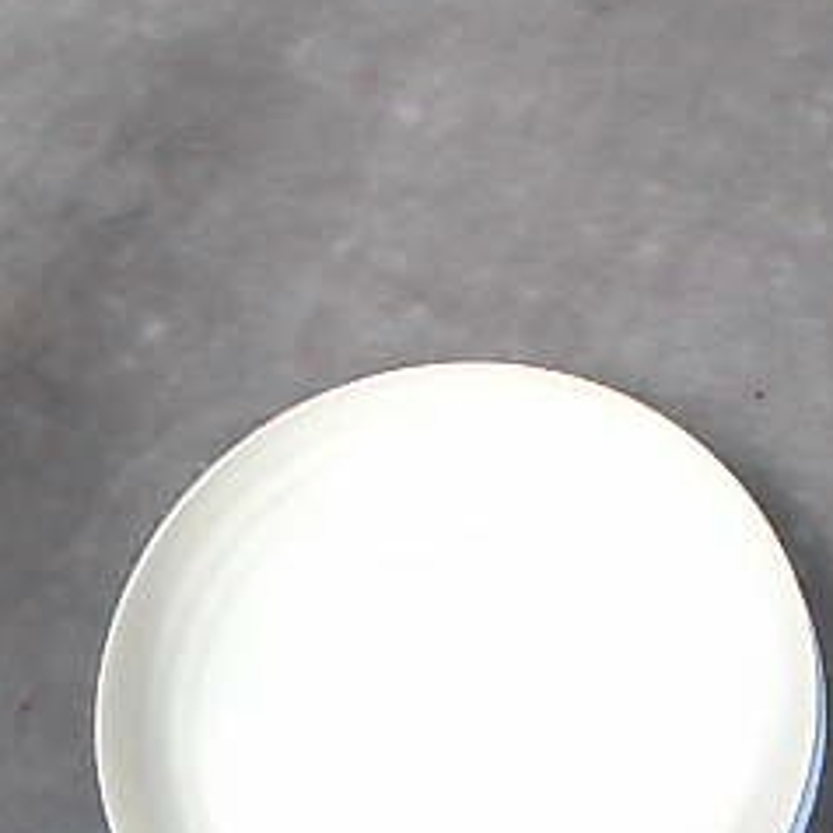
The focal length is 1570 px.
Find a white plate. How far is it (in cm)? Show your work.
Position in the image: (460, 680)
Edge pixels: (96, 719), (820, 719)
Size in pixels = 820 - 96 = 724 px
Real size ≈ 20.4 cm
Depth = focal length * real size / size in pixels = 1570 * 20.4 / 724 = 44.2 cm
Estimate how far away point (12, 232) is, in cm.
62.7
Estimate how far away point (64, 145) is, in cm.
65.2
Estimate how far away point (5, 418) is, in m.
0.570
